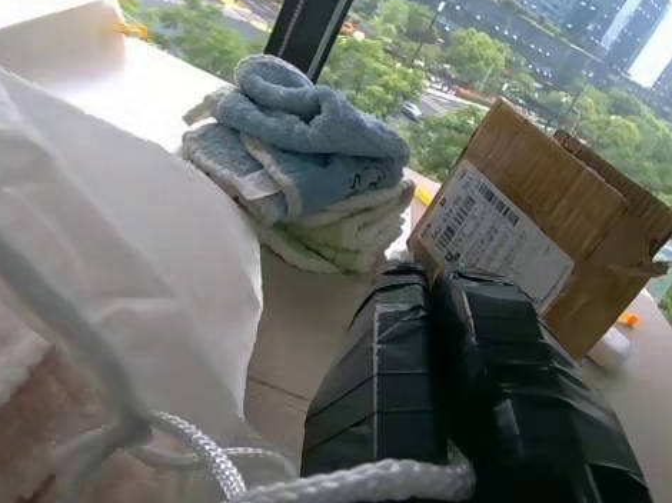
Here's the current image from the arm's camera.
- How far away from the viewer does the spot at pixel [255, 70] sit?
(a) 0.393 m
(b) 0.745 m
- (a)
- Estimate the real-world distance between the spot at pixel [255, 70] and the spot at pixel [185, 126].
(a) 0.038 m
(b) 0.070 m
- (b)
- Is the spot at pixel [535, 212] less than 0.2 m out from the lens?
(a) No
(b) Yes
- (a)
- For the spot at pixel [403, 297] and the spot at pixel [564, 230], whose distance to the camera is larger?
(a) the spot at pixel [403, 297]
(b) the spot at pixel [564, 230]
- (b)
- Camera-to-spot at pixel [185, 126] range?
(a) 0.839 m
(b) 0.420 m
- (b)
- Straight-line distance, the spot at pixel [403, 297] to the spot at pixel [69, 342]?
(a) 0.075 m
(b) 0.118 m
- (a)
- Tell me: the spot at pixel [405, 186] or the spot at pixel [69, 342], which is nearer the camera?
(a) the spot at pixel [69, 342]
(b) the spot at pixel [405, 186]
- (a)
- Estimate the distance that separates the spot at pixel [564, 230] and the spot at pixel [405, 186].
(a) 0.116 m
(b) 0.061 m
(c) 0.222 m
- (a)
